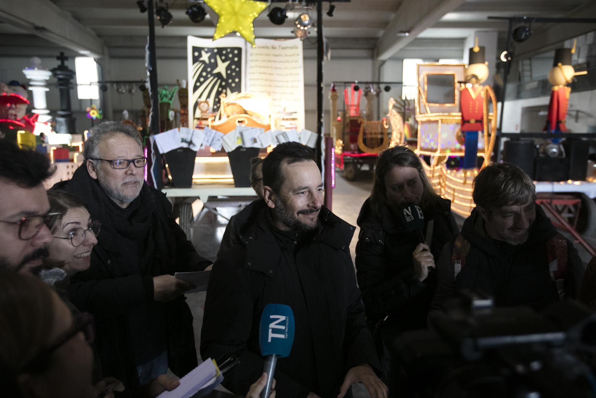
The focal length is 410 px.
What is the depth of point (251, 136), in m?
4.410
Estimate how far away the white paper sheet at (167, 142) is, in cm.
425.4
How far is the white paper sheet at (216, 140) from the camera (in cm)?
443.8
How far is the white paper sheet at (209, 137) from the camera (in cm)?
439.8
